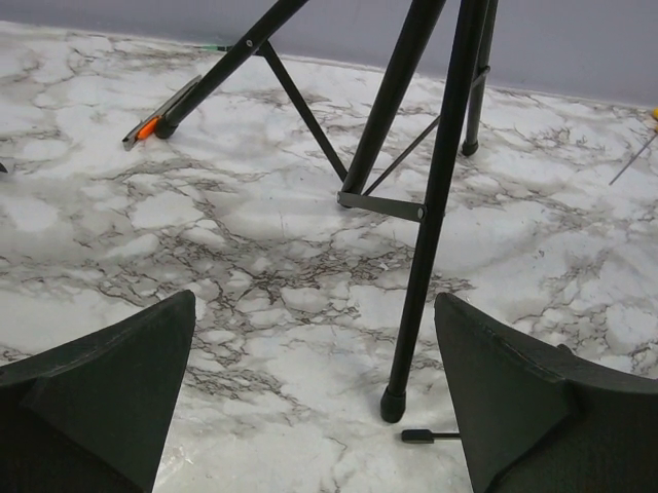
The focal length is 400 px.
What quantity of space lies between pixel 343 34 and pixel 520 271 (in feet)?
1.207

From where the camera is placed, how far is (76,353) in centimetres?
8.8

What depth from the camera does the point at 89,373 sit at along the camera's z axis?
0.276 feet

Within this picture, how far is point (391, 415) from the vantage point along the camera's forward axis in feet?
0.960

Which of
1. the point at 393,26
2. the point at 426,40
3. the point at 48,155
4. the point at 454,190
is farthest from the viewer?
the point at 393,26

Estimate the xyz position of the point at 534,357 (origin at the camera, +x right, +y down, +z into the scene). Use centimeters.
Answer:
(4.3, 2.3, 8.5)

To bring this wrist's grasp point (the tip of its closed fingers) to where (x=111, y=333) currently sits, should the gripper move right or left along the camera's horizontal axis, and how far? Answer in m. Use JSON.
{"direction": "left", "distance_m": 0.050}

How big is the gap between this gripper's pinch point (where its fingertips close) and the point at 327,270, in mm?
211

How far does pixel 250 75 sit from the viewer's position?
48.2cm

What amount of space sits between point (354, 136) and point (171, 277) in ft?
0.854

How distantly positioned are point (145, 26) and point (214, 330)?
39.2 centimetres

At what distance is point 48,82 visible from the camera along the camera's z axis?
1.327 ft

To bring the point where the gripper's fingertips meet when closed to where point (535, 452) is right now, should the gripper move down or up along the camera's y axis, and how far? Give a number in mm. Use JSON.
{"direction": "down", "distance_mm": 20}

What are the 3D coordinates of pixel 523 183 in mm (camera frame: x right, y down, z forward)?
(233, -83, 488)

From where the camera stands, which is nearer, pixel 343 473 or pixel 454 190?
pixel 343 473

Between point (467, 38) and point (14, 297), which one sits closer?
point (467, 38)

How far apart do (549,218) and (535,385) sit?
0.447 metres

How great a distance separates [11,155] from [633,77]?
0.834m

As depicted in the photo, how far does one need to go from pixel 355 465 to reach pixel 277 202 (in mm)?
235

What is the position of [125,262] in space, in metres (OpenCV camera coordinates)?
(-0.166, 0.009, 0.321)

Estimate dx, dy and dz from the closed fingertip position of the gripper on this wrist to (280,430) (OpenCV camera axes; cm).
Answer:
(-3.0, 10.7, 13.2)

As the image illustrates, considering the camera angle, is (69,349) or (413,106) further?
(413,106)

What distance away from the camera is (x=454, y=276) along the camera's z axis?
15.26 inches

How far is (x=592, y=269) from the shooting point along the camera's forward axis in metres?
0.434

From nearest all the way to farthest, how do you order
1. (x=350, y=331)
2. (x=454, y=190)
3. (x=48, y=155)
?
(x=350, y=331) < (x=48, y=155) < (x=454, y=190)

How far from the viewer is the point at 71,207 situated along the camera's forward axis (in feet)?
1.103

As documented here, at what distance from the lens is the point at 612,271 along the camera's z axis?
44.0cm
